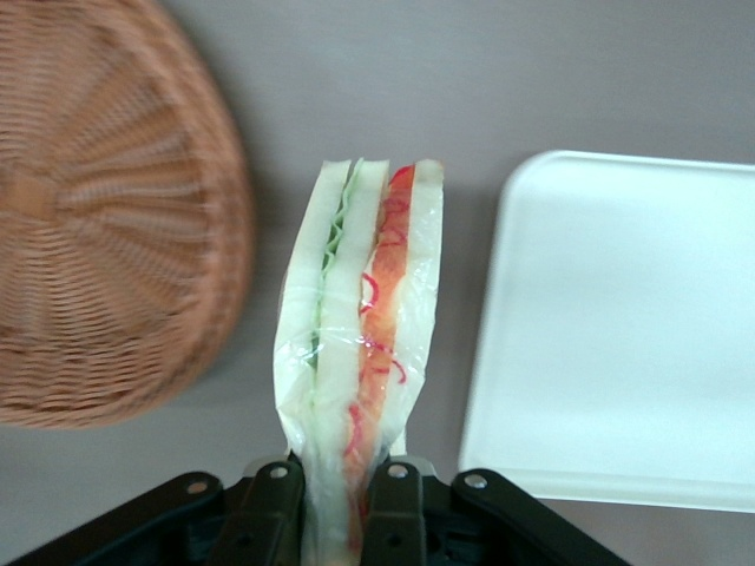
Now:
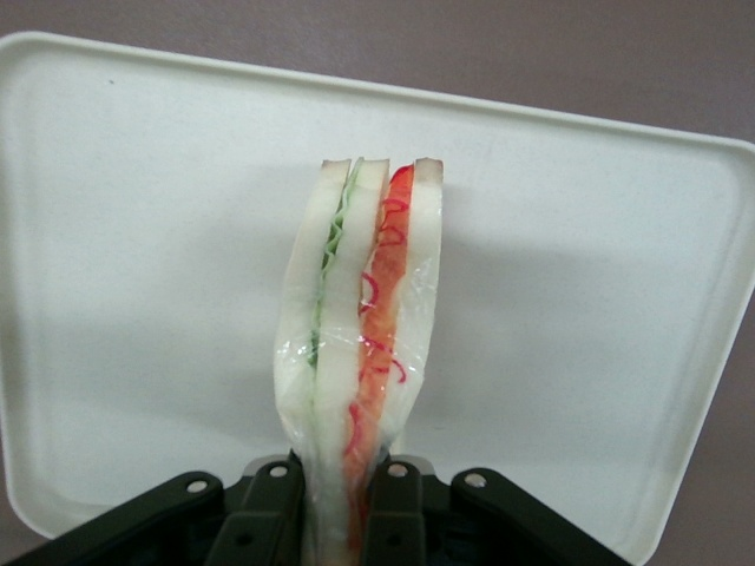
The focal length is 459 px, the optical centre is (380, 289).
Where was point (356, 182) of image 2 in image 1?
moved
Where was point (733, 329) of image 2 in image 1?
out of view
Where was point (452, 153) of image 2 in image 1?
out of view
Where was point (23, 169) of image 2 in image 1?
[513, 236]
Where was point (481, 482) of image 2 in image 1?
on the gripper
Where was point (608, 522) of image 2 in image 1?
out of view
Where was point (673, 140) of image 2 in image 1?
out of view
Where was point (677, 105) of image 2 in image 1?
out of view
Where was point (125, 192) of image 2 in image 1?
[581, 249]
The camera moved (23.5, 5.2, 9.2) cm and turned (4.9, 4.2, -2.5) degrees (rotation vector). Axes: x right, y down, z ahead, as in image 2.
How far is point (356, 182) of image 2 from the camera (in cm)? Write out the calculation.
Match in image 1: it moved, so can't triangulate
Depth by eye ≈ 15.1 cm
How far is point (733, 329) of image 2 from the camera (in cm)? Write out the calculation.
Match in image 1: out of view, so can't triangulate
Depth by eye ≈ 24.4 cm
